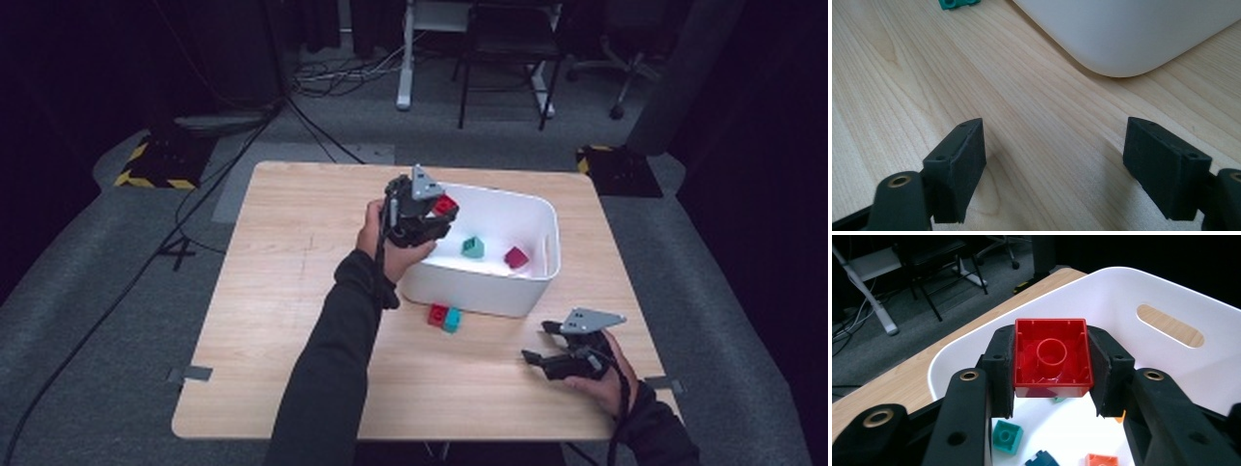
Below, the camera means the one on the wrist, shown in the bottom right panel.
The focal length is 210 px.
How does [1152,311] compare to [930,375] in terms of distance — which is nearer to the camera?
[930,375]

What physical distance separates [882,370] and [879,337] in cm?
36.2

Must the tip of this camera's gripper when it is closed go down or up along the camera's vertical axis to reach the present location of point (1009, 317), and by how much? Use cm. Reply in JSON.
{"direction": "up", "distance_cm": 2.9}

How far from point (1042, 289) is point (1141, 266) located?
786 mm

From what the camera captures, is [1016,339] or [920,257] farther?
[920,257]

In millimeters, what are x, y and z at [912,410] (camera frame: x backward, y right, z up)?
(-314, -187, -91)

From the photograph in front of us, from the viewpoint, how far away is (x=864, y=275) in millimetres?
1503

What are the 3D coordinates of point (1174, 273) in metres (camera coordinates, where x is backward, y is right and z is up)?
(-0.927, 0.614, 0.343)

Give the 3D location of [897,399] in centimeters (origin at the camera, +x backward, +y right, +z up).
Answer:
(-33.0, -22.1, -7.7)

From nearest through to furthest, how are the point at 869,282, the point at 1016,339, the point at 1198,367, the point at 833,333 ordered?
the point at 1016,339
the point at 1198,367
the point at 833,333
the point at 869,282

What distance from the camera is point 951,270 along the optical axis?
83.43 inches

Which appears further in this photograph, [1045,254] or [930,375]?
[1045,254]

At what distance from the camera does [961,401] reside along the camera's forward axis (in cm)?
6.2

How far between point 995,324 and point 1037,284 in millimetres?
357

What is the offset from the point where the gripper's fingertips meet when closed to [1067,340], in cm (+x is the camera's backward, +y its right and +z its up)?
(-1.0, 1.2, 0.1)

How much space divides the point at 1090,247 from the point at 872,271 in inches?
60.88

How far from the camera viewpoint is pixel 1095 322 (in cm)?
31.4

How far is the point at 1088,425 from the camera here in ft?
0.90

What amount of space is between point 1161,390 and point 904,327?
1838mm

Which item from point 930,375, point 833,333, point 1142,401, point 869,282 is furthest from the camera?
point 869,282

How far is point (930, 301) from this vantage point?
4.821 feet

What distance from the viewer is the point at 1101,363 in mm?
86

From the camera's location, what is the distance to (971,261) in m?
2.17

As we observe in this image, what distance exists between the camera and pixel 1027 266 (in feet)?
6.73

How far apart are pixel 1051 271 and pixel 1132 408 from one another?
5.425ft

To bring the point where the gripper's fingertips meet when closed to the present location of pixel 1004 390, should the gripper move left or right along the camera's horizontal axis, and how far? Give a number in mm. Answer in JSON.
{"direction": "left", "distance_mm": 17}

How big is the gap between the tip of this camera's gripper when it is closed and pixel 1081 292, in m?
0.17
